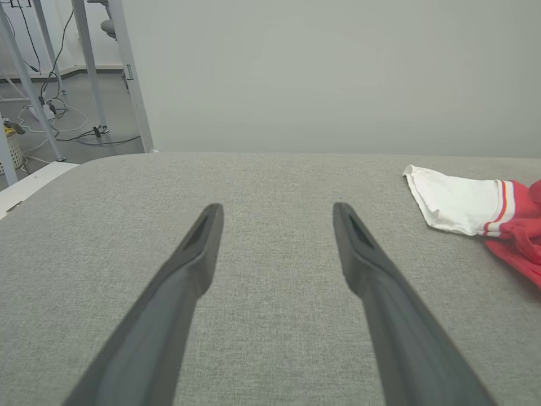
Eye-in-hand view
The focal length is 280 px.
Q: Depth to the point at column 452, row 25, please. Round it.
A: ~21 inches
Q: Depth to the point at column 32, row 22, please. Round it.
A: ~77 inches
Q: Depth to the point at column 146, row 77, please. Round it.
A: ~24 inches
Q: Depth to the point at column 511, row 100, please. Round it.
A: ~24 inches
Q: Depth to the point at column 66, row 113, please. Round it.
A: ~69 inches
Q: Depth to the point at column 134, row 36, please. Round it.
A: ~22 inches
